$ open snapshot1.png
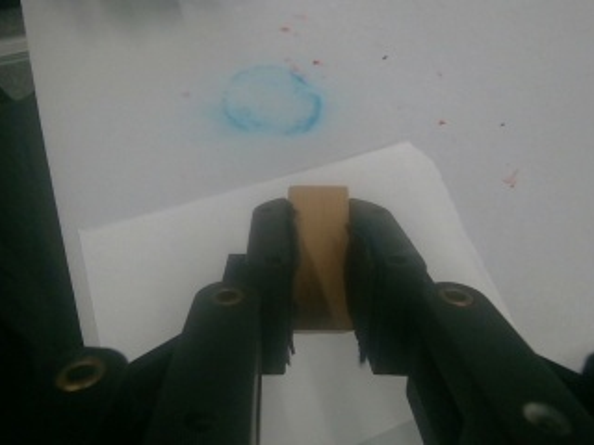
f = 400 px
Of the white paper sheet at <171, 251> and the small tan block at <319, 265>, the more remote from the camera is the white paper sheet.
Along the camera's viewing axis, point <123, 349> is 14.1 cm out.
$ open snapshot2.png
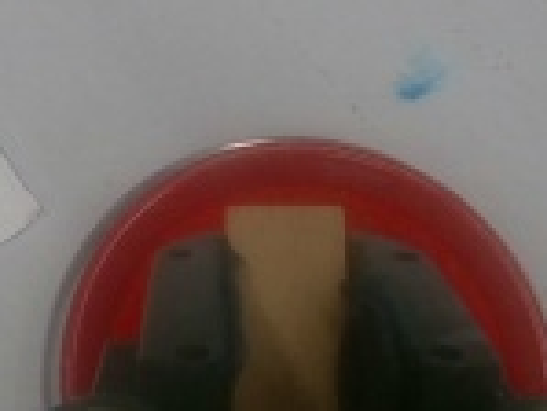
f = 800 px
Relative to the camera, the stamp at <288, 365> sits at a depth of 9.8 cm.
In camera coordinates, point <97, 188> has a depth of 14.1 cm.
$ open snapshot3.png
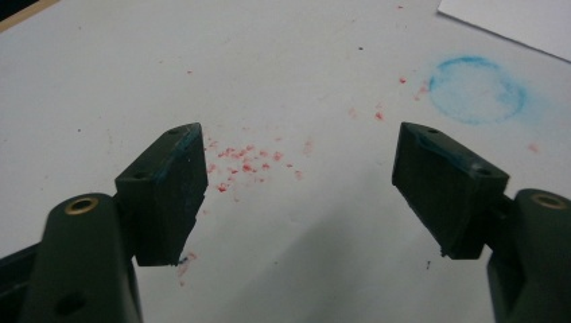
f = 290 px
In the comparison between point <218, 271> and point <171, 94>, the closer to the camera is point <218, 271>.
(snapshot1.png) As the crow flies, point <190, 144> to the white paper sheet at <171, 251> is 5.3 cm.
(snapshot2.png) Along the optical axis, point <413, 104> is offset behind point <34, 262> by 2.6 cm.
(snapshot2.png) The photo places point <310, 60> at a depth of 16.0 cm.
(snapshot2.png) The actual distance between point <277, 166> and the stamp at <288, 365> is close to 4.5 cm.
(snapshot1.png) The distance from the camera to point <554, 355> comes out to 15.7 cm.
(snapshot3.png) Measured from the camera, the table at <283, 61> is 19.7 cm away.
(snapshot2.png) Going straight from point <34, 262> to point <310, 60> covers 6.6 cm.
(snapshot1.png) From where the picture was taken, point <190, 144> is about 18.3 cm away.
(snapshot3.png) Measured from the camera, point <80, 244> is 6.0 cm away.
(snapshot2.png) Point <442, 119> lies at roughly 15.9 cm from the camera.
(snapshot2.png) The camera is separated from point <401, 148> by 15.5 cm.
